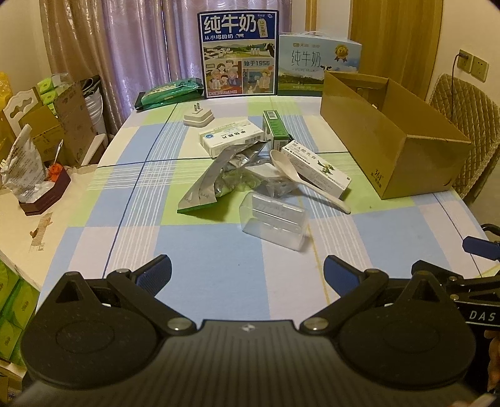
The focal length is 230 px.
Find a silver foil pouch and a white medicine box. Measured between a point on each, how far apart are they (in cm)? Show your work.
Silver foil pouch: at (209, 181), depth ≈ 32.1 cm
White medicine box: at (230, 138), depth ≈ 45.6 cm
Offset in the image plane ≈ 10.0 cm
Depth offset = 45.6 - 32.1 = 13.5 cm
Total distance = √(offset in the image plane² + depth offset²) = √(10.0² + 13.5²) = 16.8 cm
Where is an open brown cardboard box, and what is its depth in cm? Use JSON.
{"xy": [397, 138], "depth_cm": 29.3}
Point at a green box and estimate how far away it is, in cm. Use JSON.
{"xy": [274, 129], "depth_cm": 41.7}
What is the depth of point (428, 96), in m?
0.790
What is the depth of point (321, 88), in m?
0.661
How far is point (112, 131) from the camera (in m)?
1.524
